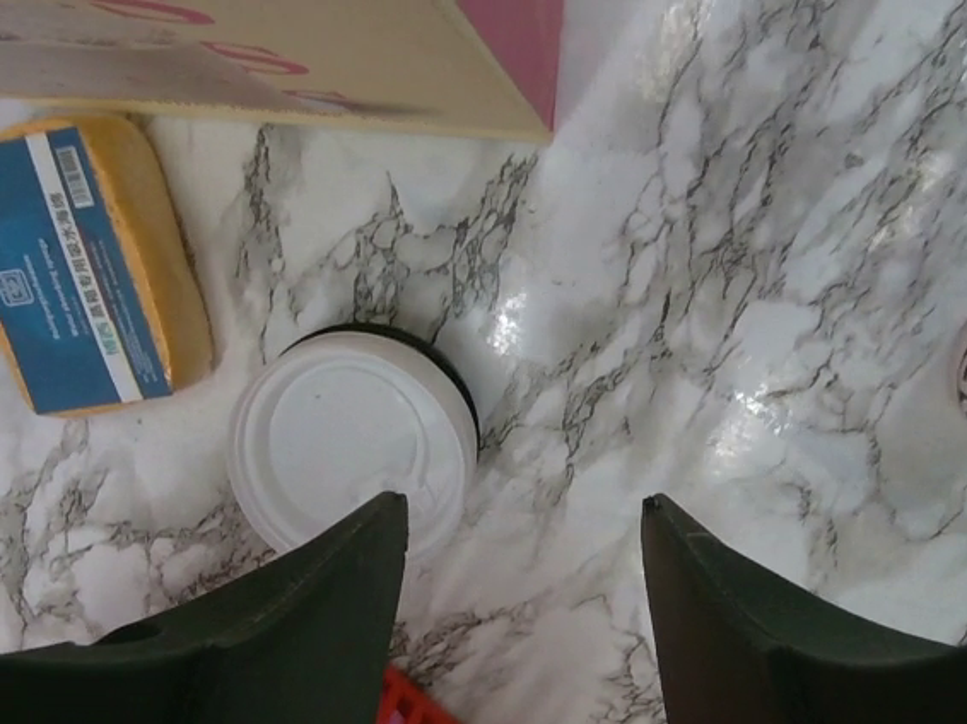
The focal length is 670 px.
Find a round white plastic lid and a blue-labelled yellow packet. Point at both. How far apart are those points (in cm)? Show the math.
Round white plastic lid: at (354, 458), depth ≈ 26.1 cm
Blue-labelled yellow packet: at (94, 255), depth ≈ 24.6 cm
Difference in the image plane ≈ 12.0 cm
Depth difference = 26.1 - 24.6 = 1.5 cm
Straight-line distance = √(difference in the image plane² + depth difference²) = √(12.0² + 1.5²) = 12.1 cm
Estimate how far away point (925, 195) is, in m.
0.247
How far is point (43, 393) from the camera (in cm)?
26.6
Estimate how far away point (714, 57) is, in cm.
23.9
